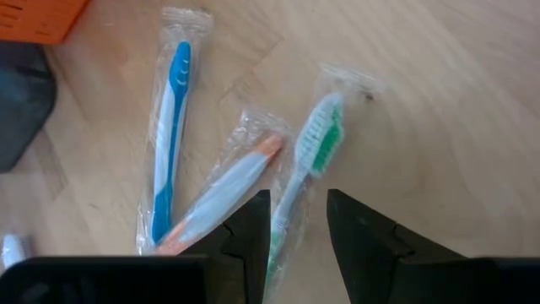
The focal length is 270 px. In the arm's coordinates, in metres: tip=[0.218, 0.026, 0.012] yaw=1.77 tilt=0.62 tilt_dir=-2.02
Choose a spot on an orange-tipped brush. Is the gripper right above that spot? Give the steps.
Orange-tipped brush: pixel (221, 190)
Spot straight below the gripper: (308, 195)
Gap right in the image ≈ -0.044 m
Gap up in the image ≈ 0.000 m
Image right, in the arm's axes = (cos(yaw), sin(yaw)) = (cos(1.77), sin(1.77)) = (-0.198, 0.980)
Image up, in the arm's axes = (-sin(yaw), cos(yaw)) = (-0.980, -0.198)
Move = gap right × image right + gap up × image up = -0.044 × (-0.198, 0.980) + 0.000 × (-0.980, -0.198) = (0.009, -0.043) m
Target = tip + move = (0.218, 0.026) + (0.009, -0.043) = (0.227, -0.017) m
Distance to move = √(0.009² + (-0.043)²) = 0.044 m
Lined up (within 0.02 m)? 0.044 ≥ 0.02, so no
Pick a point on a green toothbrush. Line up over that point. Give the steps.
Green toothbrush: pixel (321, 138)
Spot straight below the gripper: (308, 195)
Gap right in the image ≈ 0.008 m
Gap up in the image ≈ 0.025 m
Image right, in the arm's axes = (cos(yaw), sin(yaw)) = (cos(1.77), sin(1.77)) = (-0.198, 0.980)
Image up, in the arm's axes = (-sin(yaw), cos(yaw)) = (-0.980, -0.198)
Move = gap right × image right + gap up × image up = 0.008 × (-0.198, 0.980) + 0.025 × (-0.980, -0.198) = (-0.026, 0.003) m
Target = tip + move = (0.218, 0.026) + (-0.026, 0.003) = (0.192, 0.029) m
Distance to move = √((-0.026)² + 0.003²) = 0.026 m
Lined up before moving (within 0.02 m)? 0.026 ≥ 0.02, so no
